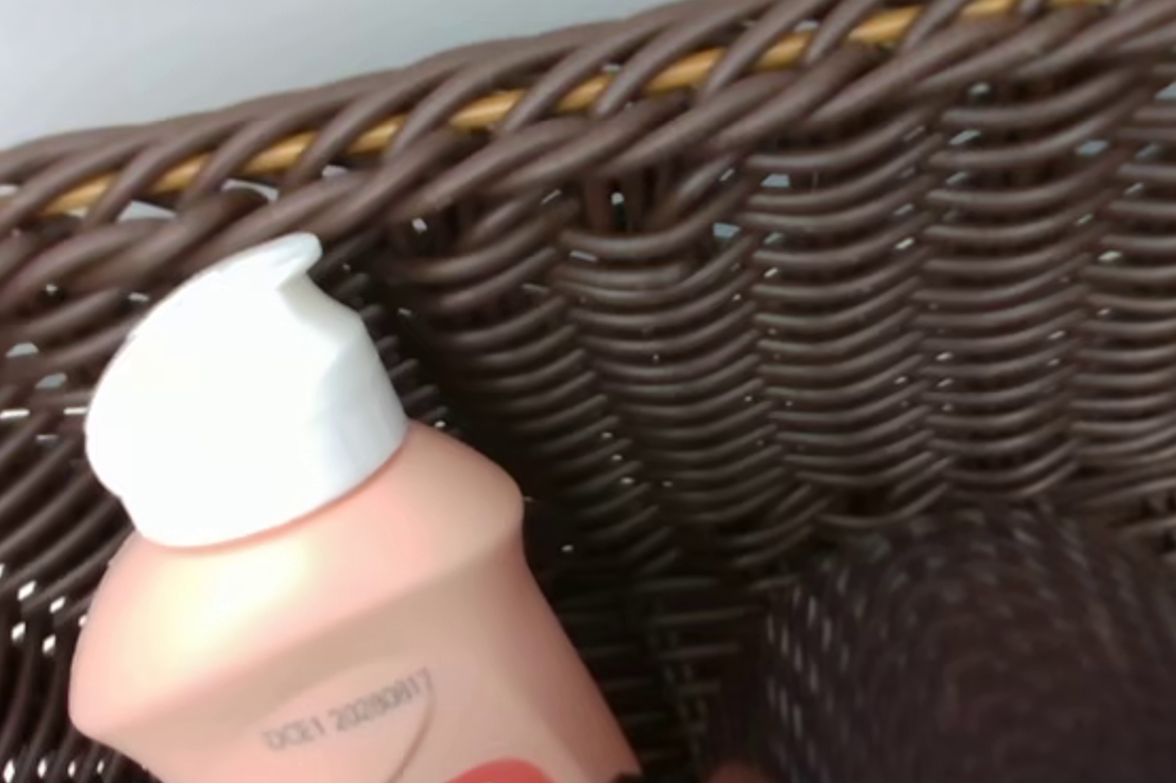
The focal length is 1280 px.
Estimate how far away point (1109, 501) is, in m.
0.20
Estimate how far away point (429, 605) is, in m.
0.13
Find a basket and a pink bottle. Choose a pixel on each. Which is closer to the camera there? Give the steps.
Basket: at (782, 272), depth ≈ 15.1 cm
Pink bottle: at (323, 644), depth ≈ 12.6 cm
Comparison: 12.6 < 15.1
Answer: pink bottle
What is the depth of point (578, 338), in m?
0.15
